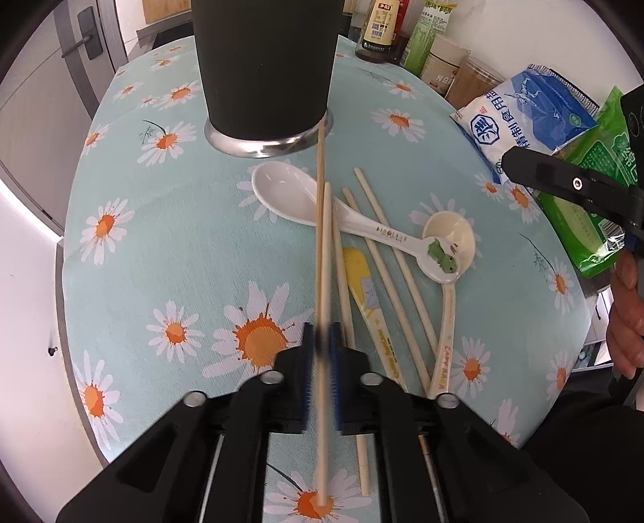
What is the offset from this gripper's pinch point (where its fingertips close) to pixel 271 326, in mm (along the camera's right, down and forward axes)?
(-28, -3, 2)

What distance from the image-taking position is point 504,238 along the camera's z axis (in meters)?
0.18

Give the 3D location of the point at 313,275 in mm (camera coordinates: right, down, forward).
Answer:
(-6, 4, 146)

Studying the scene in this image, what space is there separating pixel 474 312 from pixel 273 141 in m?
0.20

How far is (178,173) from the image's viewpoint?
16.4 cm

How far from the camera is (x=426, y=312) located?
14.1 cm

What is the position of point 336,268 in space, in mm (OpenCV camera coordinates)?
(7, -1, 142)

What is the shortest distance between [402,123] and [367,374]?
9.53 inches

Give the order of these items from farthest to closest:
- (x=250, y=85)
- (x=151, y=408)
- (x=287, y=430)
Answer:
(x=250, y=85)
(x=151, y=408)
(x=287, y=430)

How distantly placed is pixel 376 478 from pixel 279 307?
11.9 cm

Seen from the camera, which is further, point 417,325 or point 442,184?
point 442,184

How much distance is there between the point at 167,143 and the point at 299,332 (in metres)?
0.21

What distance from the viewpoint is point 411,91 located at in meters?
0.25

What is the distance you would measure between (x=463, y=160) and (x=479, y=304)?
15.2cm

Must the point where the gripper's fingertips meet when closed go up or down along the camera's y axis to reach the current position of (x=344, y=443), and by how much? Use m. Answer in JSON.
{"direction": "down", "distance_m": 0.061}

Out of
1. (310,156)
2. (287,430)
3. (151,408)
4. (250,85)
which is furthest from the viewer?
(310,156)

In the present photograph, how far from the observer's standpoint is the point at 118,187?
0.15 metres

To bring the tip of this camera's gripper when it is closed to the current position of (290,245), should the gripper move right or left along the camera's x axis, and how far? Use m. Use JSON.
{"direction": "left", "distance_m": 0.020}

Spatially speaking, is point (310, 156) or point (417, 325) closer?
point (417, 325)

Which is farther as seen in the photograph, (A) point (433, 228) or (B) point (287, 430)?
(A) point (433, 228)

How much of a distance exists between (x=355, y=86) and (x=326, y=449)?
347mm

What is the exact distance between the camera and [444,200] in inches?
7.19

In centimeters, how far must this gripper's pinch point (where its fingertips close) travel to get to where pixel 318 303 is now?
1.6

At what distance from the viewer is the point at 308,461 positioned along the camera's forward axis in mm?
106

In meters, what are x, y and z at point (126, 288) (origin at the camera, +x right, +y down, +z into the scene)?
(-0.131, 0.013, 0.127)

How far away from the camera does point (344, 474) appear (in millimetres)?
104

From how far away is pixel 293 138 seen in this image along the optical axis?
0.18 meters
